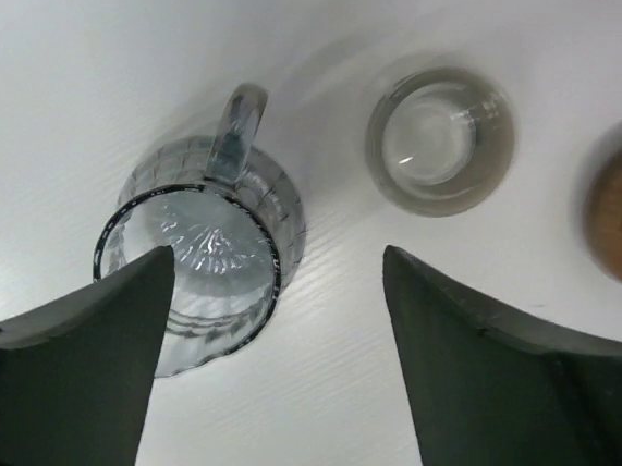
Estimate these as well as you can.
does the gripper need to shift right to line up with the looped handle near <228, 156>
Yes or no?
no

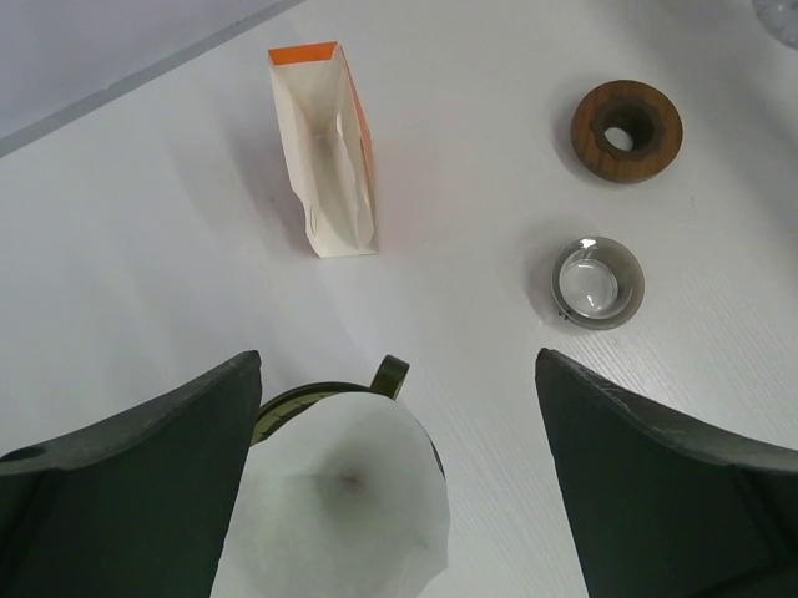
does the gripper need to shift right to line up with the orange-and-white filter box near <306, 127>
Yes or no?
no

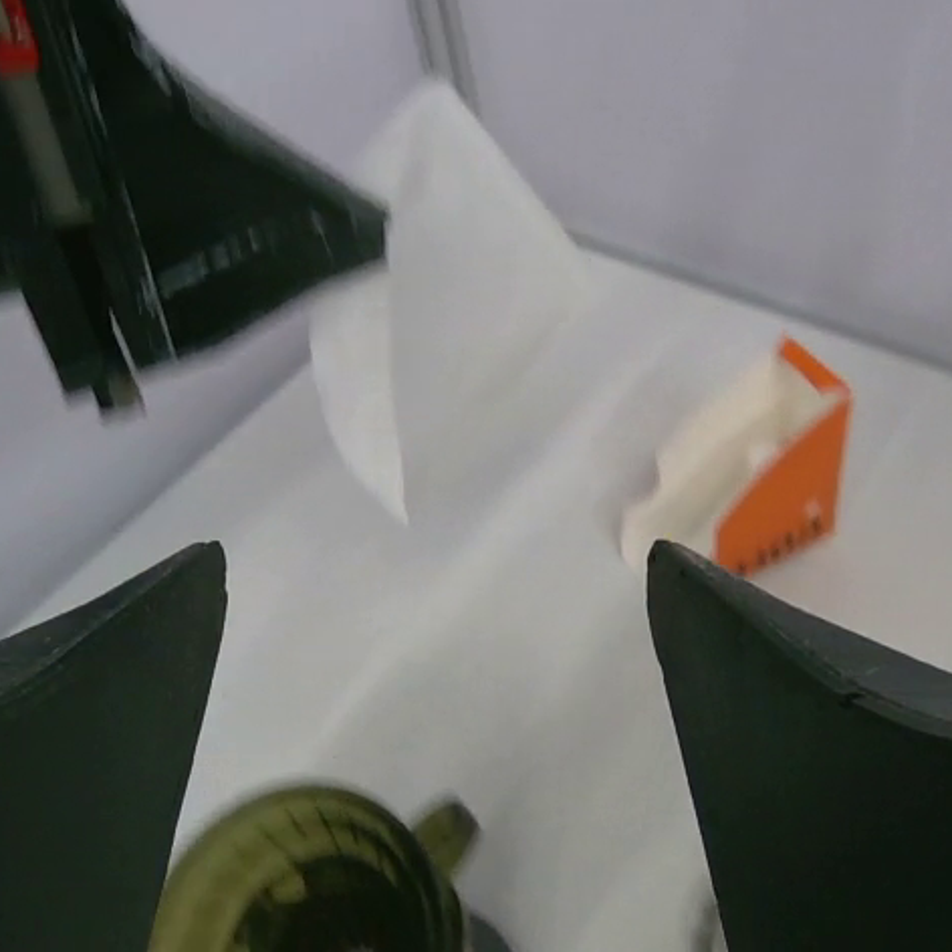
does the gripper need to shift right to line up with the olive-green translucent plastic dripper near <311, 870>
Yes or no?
no

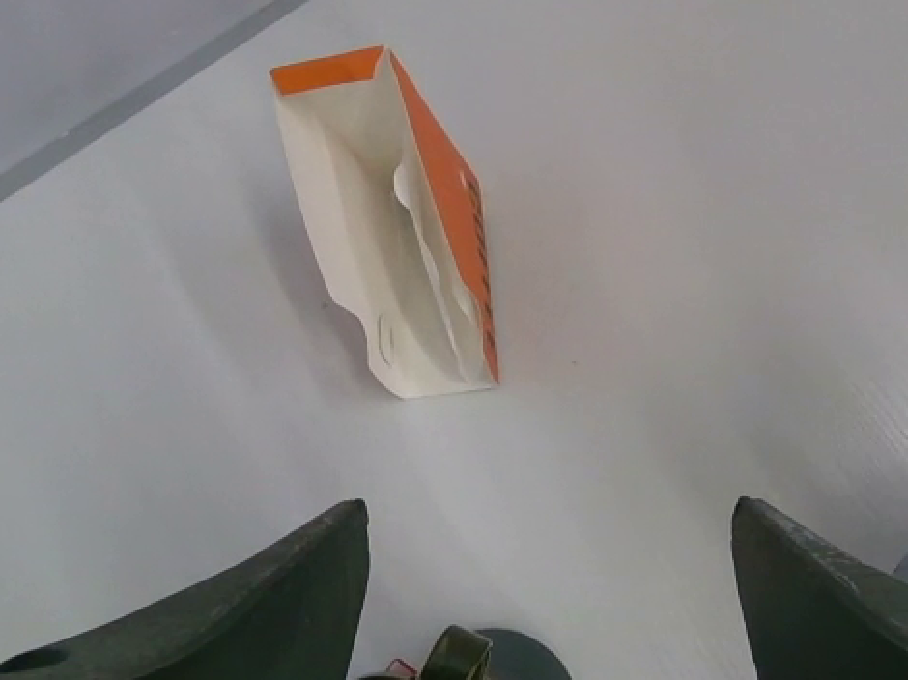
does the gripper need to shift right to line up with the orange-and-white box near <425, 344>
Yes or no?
no

